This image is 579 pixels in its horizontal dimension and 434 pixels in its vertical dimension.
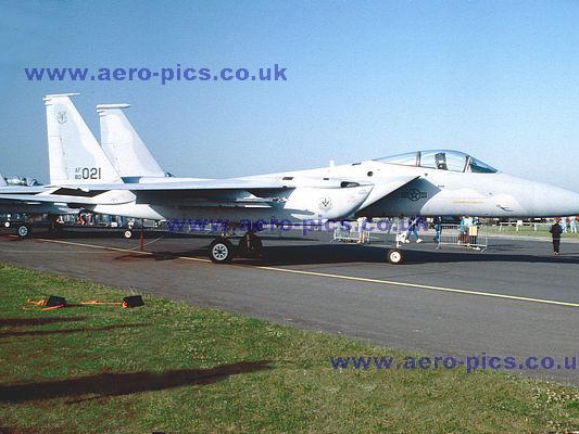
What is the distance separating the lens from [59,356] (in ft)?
16.4

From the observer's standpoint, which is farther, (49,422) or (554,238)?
(554,238)

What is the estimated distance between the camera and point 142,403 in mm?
3867

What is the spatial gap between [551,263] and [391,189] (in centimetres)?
664

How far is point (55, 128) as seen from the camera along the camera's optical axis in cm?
2141

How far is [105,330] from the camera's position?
241 inches

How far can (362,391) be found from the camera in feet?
13.9

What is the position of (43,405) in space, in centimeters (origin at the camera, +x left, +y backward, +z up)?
(185, -380, -142)

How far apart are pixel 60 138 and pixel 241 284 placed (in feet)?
45.0

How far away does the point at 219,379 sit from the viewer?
4.45 meters

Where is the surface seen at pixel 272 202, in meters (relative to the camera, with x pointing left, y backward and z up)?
(0.50, -14.50, 0.43)

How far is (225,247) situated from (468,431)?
11.9 metres

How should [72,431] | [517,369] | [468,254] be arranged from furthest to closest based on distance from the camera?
1. [468,254]
2. [517,369]
3. [72,431]

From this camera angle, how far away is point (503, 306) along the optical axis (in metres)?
8.53

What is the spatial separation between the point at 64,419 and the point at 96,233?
93.7ft

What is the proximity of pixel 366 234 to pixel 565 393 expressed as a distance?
88.8 ft

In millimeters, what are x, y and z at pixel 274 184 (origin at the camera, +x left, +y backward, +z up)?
(439, -14464, 929)

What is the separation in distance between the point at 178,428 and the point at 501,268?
42.2 feet

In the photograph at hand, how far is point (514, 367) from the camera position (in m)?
5.15

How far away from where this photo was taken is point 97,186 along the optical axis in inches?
590

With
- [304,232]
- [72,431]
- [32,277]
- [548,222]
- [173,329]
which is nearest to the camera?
[72,431]

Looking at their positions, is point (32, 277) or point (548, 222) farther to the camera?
point (548, 222)

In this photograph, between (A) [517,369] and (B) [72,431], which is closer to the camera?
(B) [72,431]
